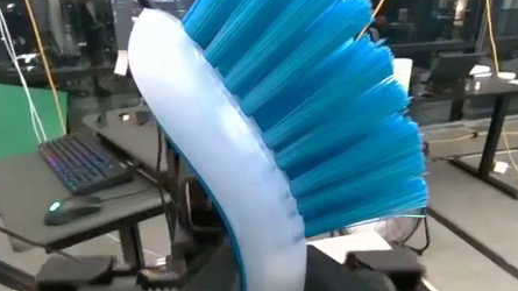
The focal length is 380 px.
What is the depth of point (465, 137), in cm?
376.4
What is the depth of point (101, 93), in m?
3.311
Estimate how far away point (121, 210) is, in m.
0.874
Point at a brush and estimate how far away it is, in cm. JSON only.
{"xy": [275, 96], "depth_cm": 7.7}
